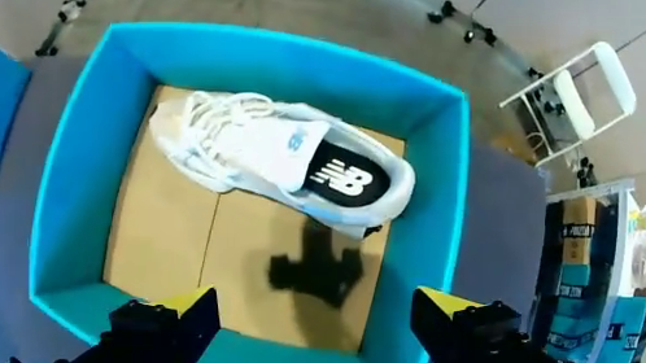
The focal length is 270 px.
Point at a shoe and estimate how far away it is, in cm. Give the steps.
Pixel: (284, 157)
Endpoints: (268, 197), (298, 103)
Span in pixels = √((298 - 268)² + (197 - 103)²) = 99 px
Actual span ≈ 8.2 cm
Distance from the camera = focal length · actual span / span in pixels = 270 · 8.2 / 99 = 22.4 cm
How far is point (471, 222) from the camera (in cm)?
34.8
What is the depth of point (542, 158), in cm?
128.1
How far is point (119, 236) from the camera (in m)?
0.28
